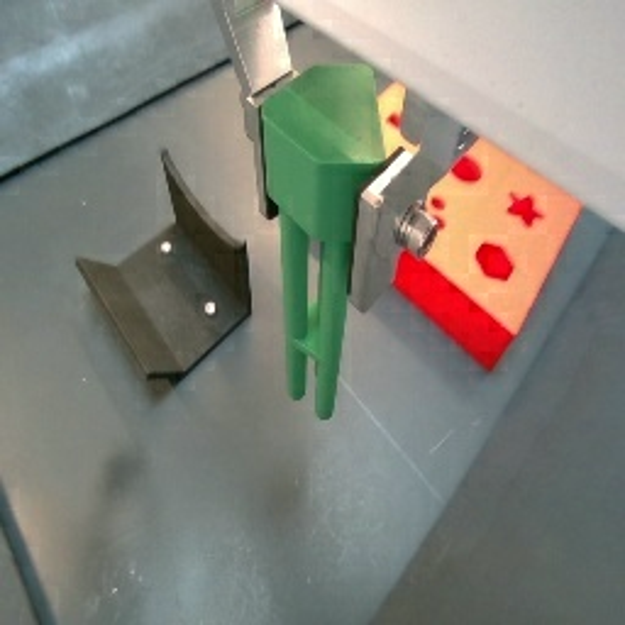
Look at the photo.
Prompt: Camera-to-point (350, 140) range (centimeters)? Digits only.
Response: 12

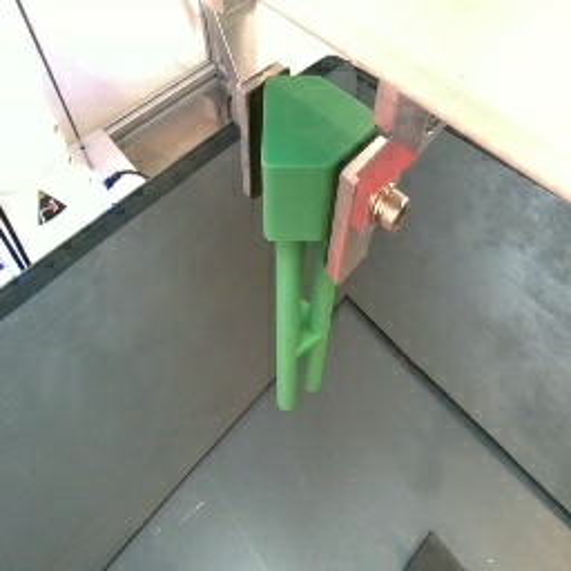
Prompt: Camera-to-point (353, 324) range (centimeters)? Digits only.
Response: 48

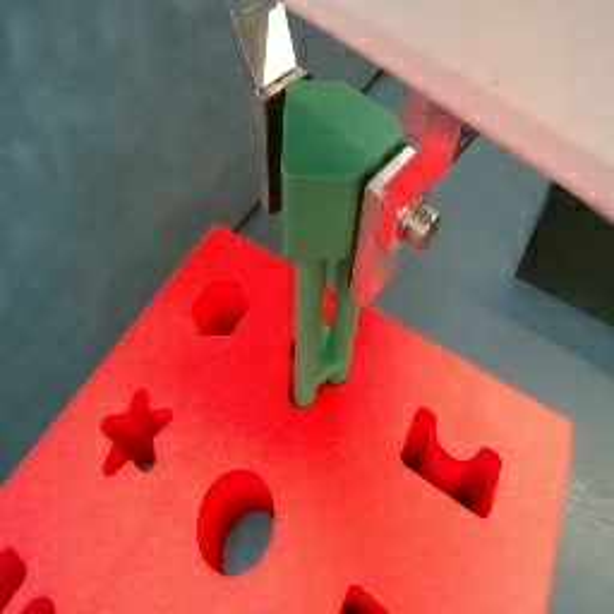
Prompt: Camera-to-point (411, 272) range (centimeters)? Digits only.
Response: 30

